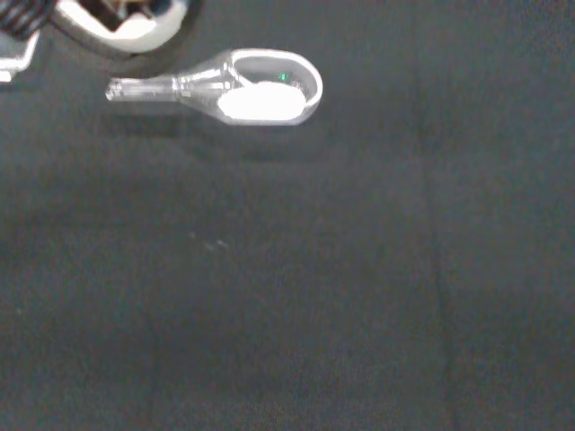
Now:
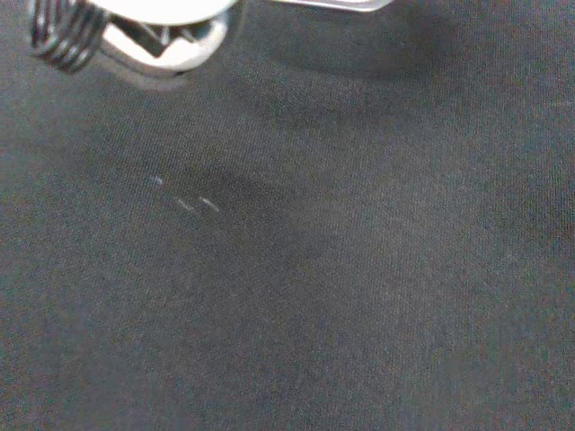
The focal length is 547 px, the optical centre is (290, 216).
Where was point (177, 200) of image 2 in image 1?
[204, 243]
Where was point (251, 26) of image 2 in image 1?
[229, 136]
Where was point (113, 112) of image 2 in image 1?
[159, 199]
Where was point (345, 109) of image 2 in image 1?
[291, 177]
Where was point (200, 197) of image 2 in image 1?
[217, 240]
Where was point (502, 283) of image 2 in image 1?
[387, 261]
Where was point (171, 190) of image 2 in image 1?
[200, 239]
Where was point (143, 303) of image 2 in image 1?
[196, 301]
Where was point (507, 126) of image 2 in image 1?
[383, 174]
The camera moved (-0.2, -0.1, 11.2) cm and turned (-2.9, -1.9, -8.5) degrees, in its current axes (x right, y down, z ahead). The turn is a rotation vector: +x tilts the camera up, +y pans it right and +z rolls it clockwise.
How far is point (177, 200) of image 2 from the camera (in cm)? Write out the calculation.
Match in image 1: (204, 243)
Lens distortion: small
With the camera's turn undone = (204, 243) rotated by (2.9, 1.9, 8.5) degrees = (222, 204)
Disparity in x = 222 - 177 = 45 px
Pixels from centre = 222 - 290 = -68 px
Depth = (focal length * move right - pixels from centre * move ahead) / disparity = (547 * (-0.2) - (-68) * 11.2) / 45 = (-109.4 - (-761.6)) / 45 = 652.2 / 45 = 14.5 cm
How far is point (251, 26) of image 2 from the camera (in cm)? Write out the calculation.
Match in image 1: (229, 136)
Lens distortion: small
With the camera's turn undone = (229, 136) rotated by (2.9, 1.9, 8.5) degrees = (261, 101)
Disparity in y = 101 - 26 = 75 px
Pixels from centre = 101 - 216 = -115 px
Depth = (focal length * move down - pixels from centre * move ahead) / disparity = (547 * (-0.1) - (-115) * 11.2) / 75 = (-54.7 - (-1288)) / 75 = 1233.3 / 75 = 16.4 cm
